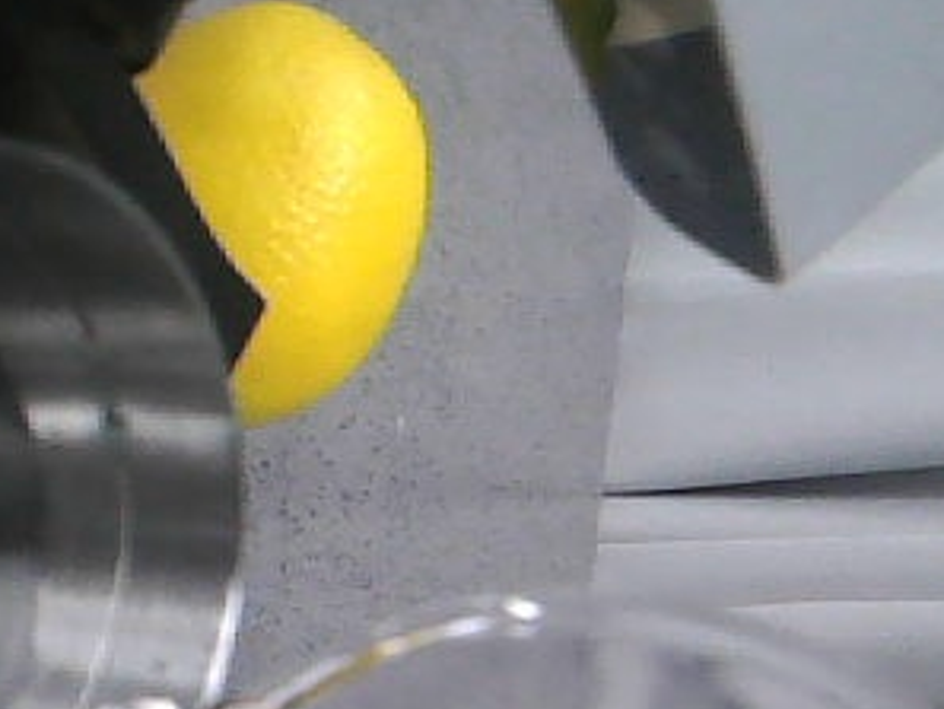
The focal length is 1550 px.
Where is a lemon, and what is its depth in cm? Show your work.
Pixel: (294, 128)
Edges: (250, 3), (361, 365)
Size in the image = √((361 - 250)² + (365 - 3)²) = 379 px
Physical size ≈ 7.0 cm
Distance = focal length · physical size / size in the image = 1550 · 7.0 / 379 = 28.6 cm
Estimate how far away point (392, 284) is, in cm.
30.4
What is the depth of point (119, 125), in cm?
14.1
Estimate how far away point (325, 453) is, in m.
0.447
